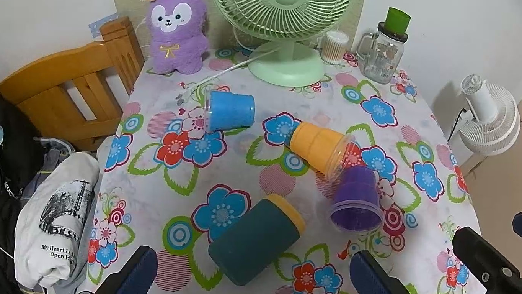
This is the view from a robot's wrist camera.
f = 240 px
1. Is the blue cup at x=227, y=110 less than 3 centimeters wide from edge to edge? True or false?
false
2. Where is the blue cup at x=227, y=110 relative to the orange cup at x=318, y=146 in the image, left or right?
left
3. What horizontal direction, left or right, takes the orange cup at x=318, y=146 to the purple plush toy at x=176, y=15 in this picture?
left
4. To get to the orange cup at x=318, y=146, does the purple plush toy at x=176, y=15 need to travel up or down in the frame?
down
